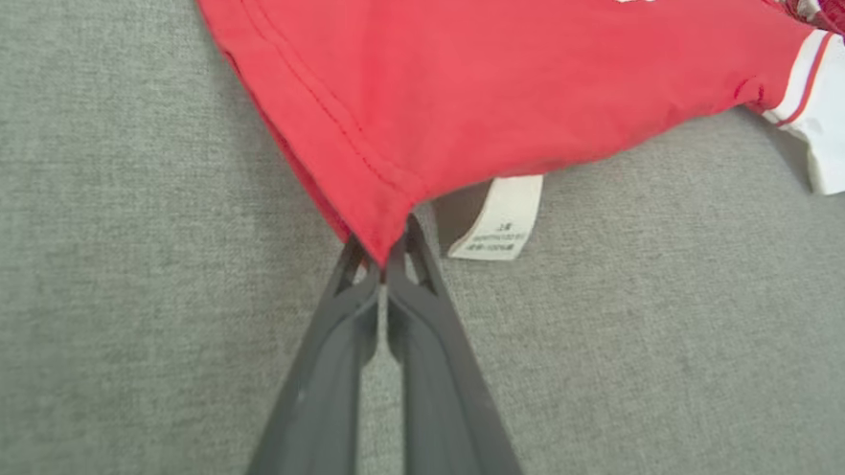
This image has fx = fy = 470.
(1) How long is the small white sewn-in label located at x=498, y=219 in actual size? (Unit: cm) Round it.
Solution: Roughly 3 centimeters at its longest.
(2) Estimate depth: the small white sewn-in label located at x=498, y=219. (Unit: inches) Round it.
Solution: The small white sewn-in label located at x=498, y=219 sits about 5 inches away.
